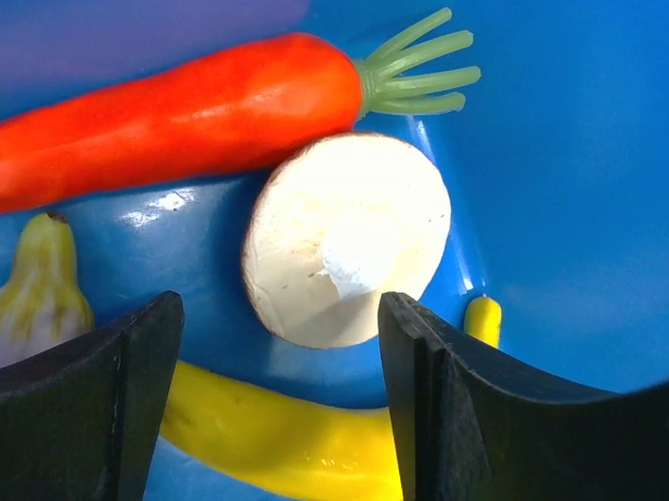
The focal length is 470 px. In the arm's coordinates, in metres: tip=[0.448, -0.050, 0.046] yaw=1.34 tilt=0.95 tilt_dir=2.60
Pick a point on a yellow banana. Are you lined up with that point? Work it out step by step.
Yellow banana: at (279, 438)
Going straight down, the gripper lands at: (279, 301)
Error right in the picture: about 0.000 m
Error up in the picture: about -0.044 m
Picture right, in the arm's axes = (cos(yaw), sin(yaw)) = (cos(1.34), sin(1.34)) = (0.229, 0.973)
Picture up, in the arm's axes = (-sin(yaw), cos(yaw)) = (-0.973, 0.229)
Move = error right * picture right + error up * picture up = 0.000 * (0.229, 0.973) + (-0.044) * (-0.973, 0.229) = (0.043, -0.010) m
New position = tip + move = (0.448, -0.050) + (0.043, -0.010) = (0.491, -0.060) m
Distance to move = sqrt(0.043^2 + (-0.010)^2) = 0.044 m
Lined up (within 0.02 m)? 0.044 >= 0.02, so no
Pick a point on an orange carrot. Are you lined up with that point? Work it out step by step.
Orange carrot: at (128, 118)
Going straight down, the gripper lands at: (279, 301)
Error right in the picture: about -0.046 m
Error up in the picture: about 0.054 m
Picture right, in the arm's axes = (cos(yaw), sin(yaw)) = (cos(1.34), sin(1.34)) = (0.229, 0.973)
Picture up, in the arm's axes = (-sin(yaw), cos(yaw)) = (-0.973, 0.229)
Move = error right * picture right + error up * picture up = -0.046 * (0.229, 0.973) + 0.054 * (-0.973, 0.229) = (-0.063, -0.032) m
New position = tip + move = (0.448, -0.050) + (-0.063, -0.032) = (0.385, -0.082) m
Distance to move = sqrt((-0.063)^2 + (-0.032)^2) = 0.071 m
Lined up (within 0.02 m)? 0.071 >= 0.02, so no
